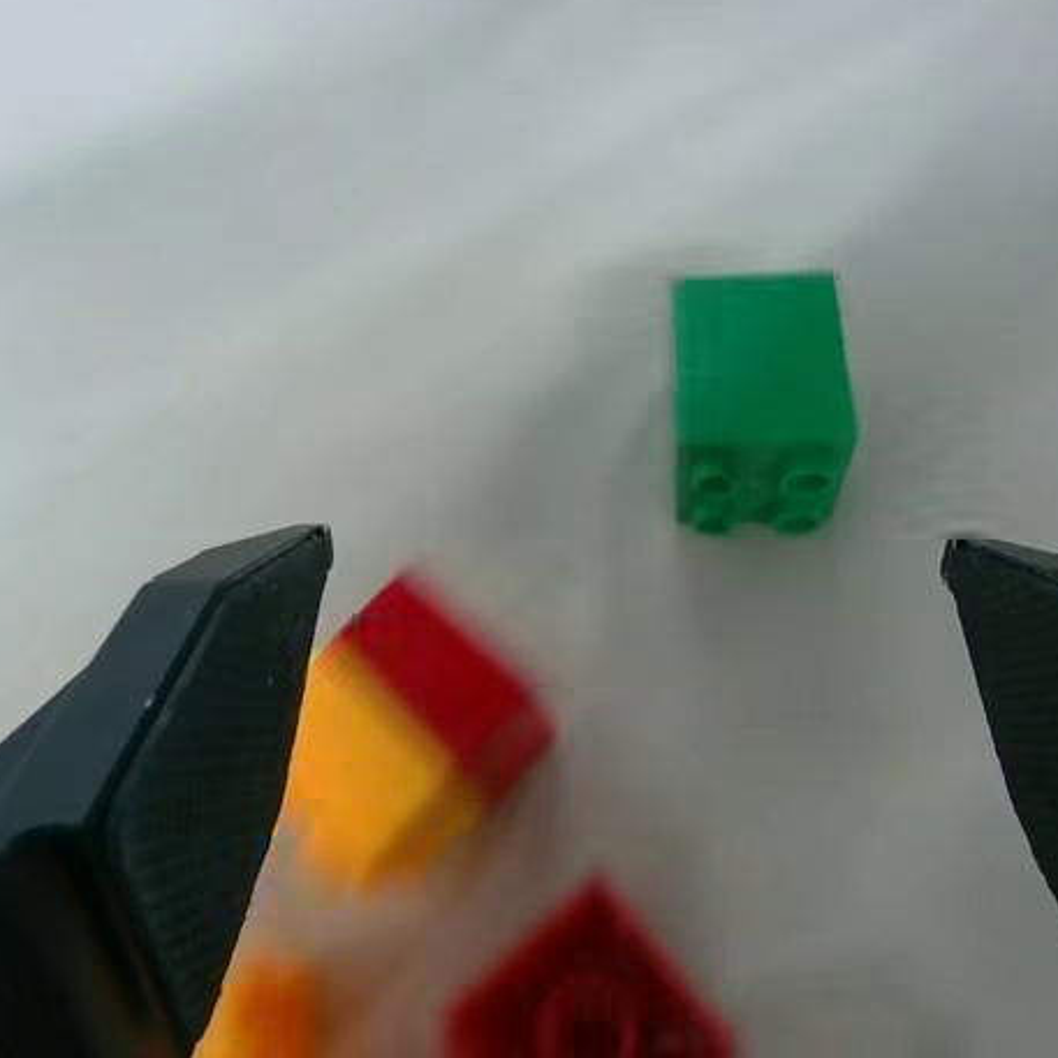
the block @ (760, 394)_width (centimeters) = 3.2
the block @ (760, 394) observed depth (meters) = 0.168
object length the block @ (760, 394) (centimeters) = 5.0
